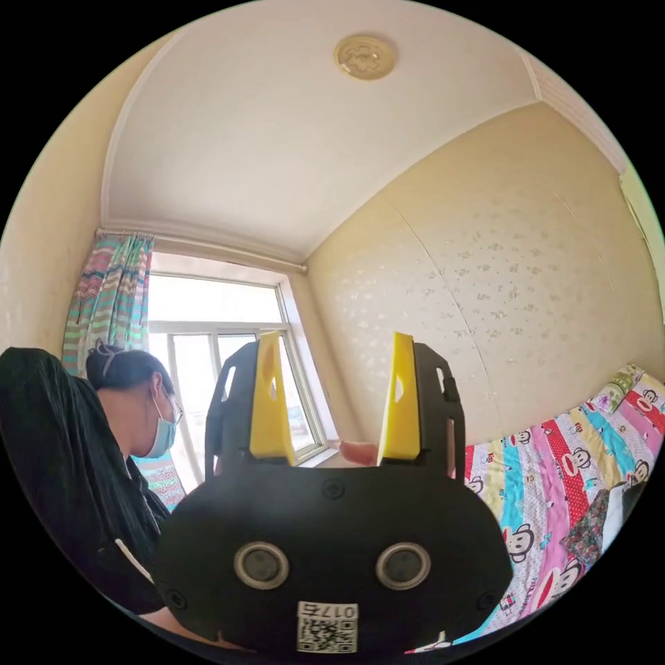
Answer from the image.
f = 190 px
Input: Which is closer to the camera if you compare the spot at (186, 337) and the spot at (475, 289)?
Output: The spot at (475, 289) is nearer.
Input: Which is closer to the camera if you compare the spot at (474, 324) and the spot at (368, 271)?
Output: The spot at (474, 324) is nearer.
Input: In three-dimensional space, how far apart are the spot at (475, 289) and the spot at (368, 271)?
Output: About 36.7 in, straight-line.
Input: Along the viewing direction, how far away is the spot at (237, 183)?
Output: Looks like 45.8 in.
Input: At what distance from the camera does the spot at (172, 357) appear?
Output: Roughly 45.5 in.
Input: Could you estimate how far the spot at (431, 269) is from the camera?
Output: Close to 50.7 in.
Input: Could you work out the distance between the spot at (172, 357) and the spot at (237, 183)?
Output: Around 57.2 in.
